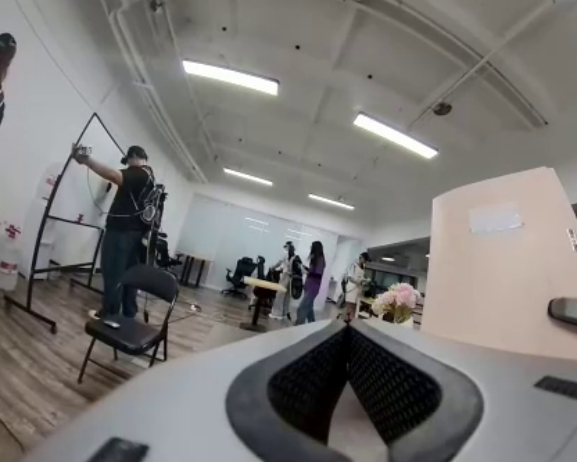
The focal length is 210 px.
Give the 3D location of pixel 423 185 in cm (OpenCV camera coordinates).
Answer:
(305.0, -103.8, 402.5)

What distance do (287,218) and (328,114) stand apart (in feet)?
10.544

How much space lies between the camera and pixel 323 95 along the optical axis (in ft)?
9.701

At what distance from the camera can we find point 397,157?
3784mm

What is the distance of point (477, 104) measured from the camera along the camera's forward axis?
181.2cm

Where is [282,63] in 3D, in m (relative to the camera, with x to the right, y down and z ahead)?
(-0.227, -2.442, 2.593)

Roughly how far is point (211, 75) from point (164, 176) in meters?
3.215

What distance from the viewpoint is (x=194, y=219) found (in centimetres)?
582.8

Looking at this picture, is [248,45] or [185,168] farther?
[185,168]

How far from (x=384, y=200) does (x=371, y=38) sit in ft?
15.016

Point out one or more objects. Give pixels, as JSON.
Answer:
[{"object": "folder", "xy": [512, 261]}]

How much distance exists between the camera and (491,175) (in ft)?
7.332

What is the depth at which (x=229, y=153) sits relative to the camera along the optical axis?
580.3 centimetres

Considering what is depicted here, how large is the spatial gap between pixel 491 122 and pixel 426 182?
2.079m

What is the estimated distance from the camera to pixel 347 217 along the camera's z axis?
19.855 feet

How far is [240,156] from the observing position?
228.14 inches

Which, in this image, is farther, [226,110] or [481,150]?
[226,110]

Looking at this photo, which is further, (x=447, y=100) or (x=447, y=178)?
(x=447, y=178)
